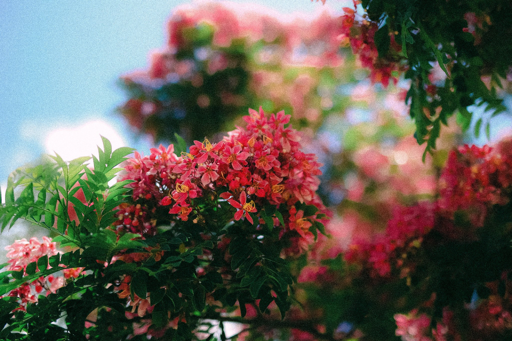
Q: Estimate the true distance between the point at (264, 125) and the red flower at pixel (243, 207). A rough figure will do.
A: 0.12 metres.
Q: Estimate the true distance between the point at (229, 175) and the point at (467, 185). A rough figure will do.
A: 0.49 metres.
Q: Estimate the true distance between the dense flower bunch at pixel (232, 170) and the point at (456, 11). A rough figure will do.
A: 0.37 metres.
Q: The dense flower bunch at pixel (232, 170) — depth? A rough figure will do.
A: 0.57 metres.
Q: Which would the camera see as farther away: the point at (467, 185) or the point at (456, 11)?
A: The point at (467, 185).
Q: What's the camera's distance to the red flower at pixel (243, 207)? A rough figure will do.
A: 0.55 metres.
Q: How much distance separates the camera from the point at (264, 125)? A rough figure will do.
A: 0.61 metres.
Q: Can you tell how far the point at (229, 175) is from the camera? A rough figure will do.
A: 0.57 metres.
